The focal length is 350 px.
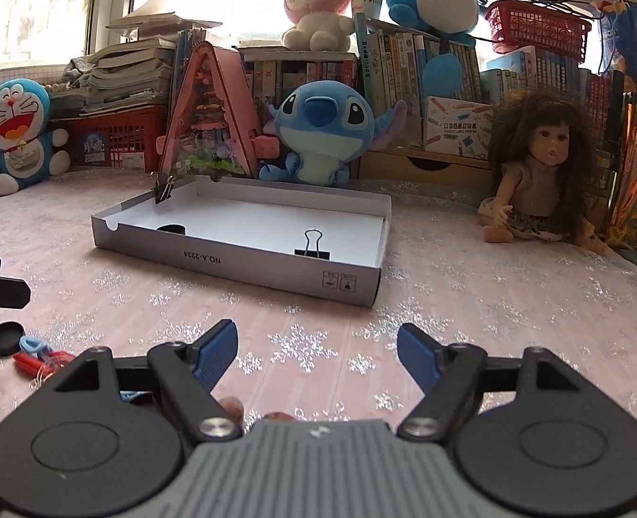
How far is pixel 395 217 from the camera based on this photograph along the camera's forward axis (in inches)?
19.10

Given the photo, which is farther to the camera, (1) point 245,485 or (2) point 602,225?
(2) point 602,225

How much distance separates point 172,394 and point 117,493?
3.1cm

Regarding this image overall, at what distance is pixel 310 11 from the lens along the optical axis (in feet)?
1.88

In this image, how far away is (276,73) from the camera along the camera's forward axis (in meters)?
0.57

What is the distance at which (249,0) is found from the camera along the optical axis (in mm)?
664

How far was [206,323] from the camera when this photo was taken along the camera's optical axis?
242 millimetres

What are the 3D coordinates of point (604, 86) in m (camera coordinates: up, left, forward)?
(0.320, -0.544, 0.436)

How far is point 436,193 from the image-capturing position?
547 millimetres

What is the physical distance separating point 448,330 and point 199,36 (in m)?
0.62

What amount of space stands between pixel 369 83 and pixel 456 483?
0.63m

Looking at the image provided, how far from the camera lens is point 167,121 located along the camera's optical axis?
600 millimetres

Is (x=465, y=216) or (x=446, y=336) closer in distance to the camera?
(x=446, y=336)

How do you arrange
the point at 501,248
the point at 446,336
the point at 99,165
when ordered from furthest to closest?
the point at 99,165 > the point at 501,248 > the point at 446,336

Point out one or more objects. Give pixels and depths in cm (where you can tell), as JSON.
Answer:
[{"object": "doll", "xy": [542, 173], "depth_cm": 42.5}, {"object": "black cap", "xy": [6, 338]}, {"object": "blue hair tie", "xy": [33, 345]}, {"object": "shallow grey cardboard box", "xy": [231, 265], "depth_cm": 28.8}]

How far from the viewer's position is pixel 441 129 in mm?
534

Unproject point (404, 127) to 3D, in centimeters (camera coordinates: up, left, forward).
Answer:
(22.6, -14.7, 56.1)

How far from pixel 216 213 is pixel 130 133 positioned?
345 millimetres
